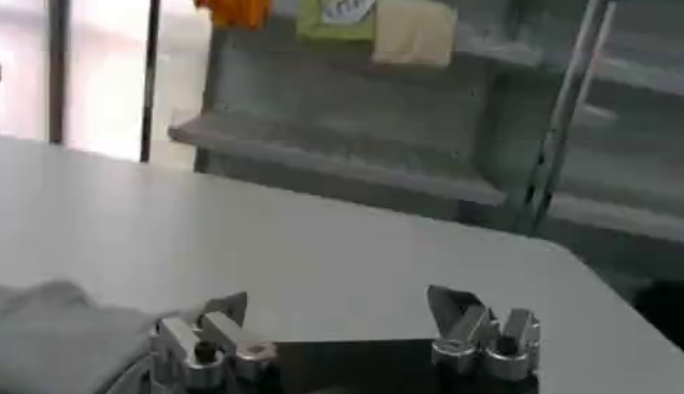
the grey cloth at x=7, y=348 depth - 26.2 centimetres
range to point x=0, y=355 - 25.6 centimetres
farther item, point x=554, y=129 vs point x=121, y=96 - Point x=121, y=96
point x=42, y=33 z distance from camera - 176.7 centimetres
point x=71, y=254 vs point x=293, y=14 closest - Point x=71, y=254
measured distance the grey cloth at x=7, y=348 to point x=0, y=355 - 0.6 centimetres
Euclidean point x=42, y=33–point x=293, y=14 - 125.2 centimetres
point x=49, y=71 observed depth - 177.6 centimetres
